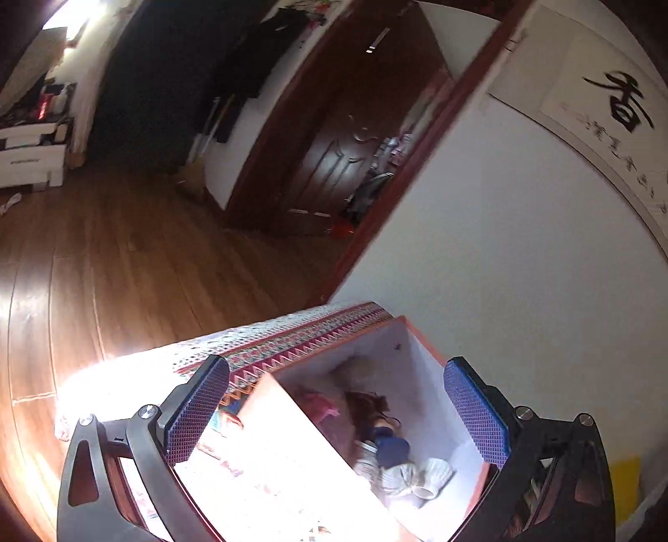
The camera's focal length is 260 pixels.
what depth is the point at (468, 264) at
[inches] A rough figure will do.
Looks like 29 in.
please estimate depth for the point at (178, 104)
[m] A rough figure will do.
I'd estimate 1.25 m.
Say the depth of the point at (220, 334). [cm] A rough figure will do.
It's roughly 42 cm from the lens.
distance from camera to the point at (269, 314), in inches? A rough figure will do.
Estimated at 45 in.
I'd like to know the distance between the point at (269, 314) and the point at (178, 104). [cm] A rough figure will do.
Approximately 164 cm.
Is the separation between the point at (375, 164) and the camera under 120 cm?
No.
